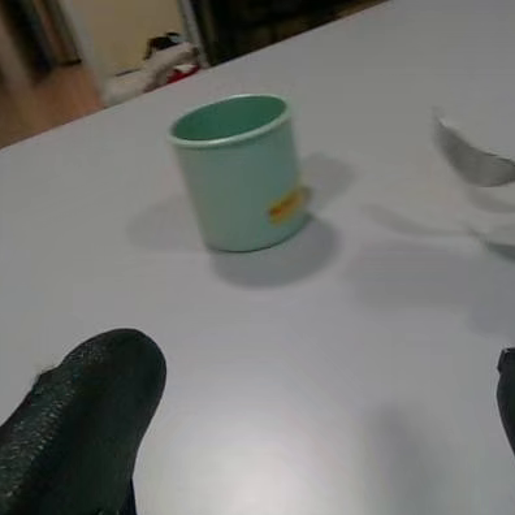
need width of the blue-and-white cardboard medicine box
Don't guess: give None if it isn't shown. None
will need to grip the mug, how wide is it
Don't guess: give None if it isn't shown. 0.072 m.
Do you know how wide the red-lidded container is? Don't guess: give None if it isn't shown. None
